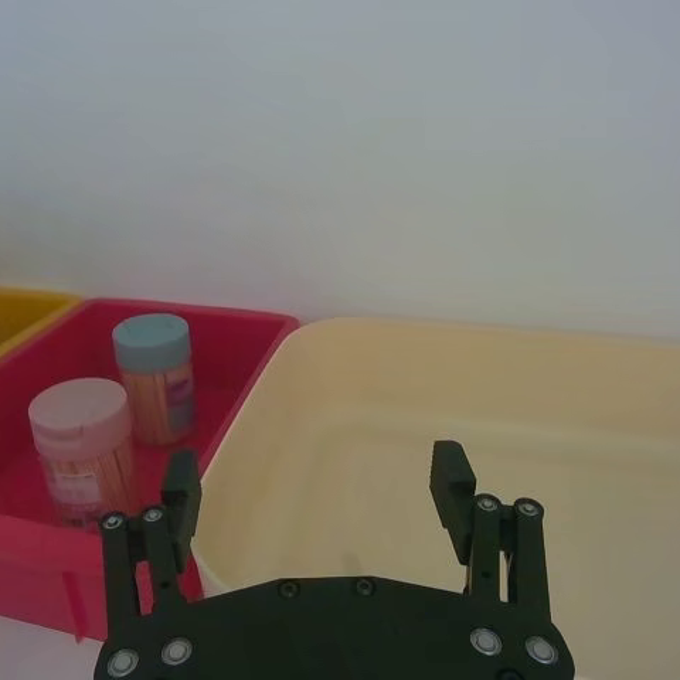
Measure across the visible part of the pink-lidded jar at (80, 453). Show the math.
Real span ≈ 4.3 cm
Opposite edges: (43, 462), (130, 443)
Span in the image = √((130 − 43)² + (462 − 443)²) = 89 px
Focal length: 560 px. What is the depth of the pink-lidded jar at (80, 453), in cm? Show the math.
Distance = focal length × real span / span in the image = 560 × 4.3 / 89 = 27.1 cm
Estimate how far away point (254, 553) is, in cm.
29.6
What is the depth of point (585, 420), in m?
0.36
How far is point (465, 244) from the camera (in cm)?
36.1
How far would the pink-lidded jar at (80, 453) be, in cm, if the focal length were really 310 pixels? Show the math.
Distance = focal length × real span / span in the image = 310 × 4.3 / 89 = 15.0 cm
